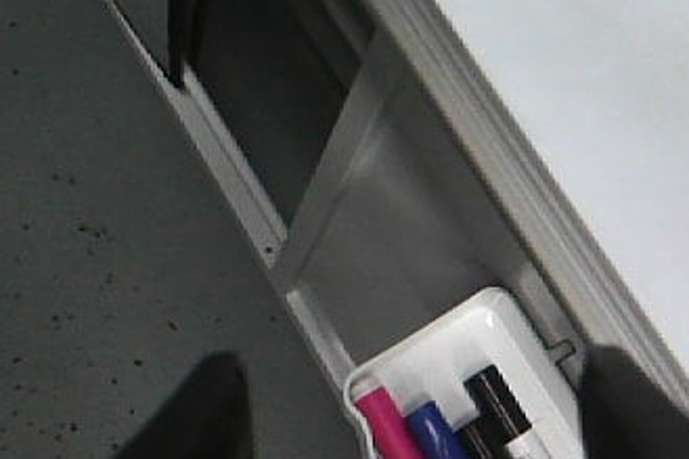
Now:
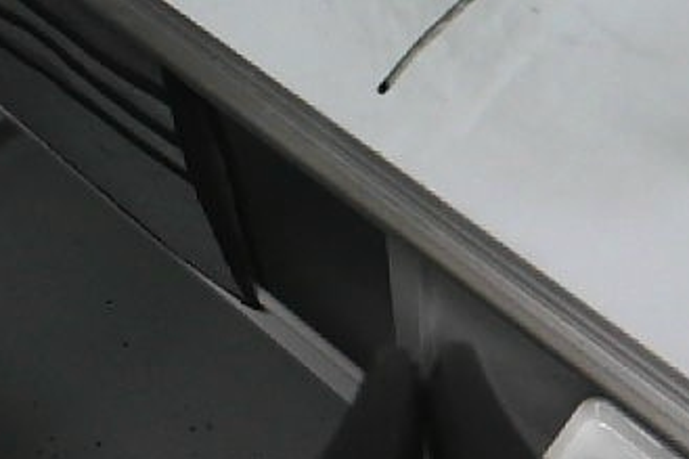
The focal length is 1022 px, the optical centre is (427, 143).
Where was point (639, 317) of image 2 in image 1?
[614, 228]
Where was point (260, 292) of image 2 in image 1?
[187, 73]
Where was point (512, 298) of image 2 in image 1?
[494, 165]
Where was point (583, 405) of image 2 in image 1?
[482, 292]
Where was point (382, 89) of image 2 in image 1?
out of view
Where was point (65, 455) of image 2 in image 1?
out of view
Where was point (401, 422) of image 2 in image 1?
on the gripper
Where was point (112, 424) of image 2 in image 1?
out of view
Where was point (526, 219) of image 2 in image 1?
[542, 94]
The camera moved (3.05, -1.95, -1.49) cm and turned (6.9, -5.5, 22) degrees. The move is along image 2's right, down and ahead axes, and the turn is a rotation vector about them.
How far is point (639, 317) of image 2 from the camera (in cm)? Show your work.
Same point in image 1: (614, 228)
Lens distortion: small
Corrected for the turn = (614, 228) rotated by (-6.9, 5.5, -22) degrees = (761, 255)
Shift in x = 761 - 639 = 122 px
Pixels from centre = 761 - 427 = 334 px
Depth = (focal length * move right - pixels from centre * move ahead) / shift = (1022 * 3.05 - 334 * (-1.49)) / 122 = (3117.1 - (-497.66)) / 122 = 3614.76 / 122 = 29.6 cm
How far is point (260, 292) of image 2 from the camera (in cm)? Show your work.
Same point in image 1: (187, 73)
Lens distortion: small
Corrected for the turn = (187, 73) rotated by (-6.9, 5.5, -22) degrees = (300, 269)
Shift in x = 300 - 260 = 40 px
Pixels from centre = 300 - 427 = -127 px
Depth = (focal length * move right - pixels from centre * move ahead) / shift = (1022 * 3.05 - (-127) * (-1.49)) / 40 = (3117.1 - 189.23) / 40 = 2927.87 / 40 = 73.2 cm
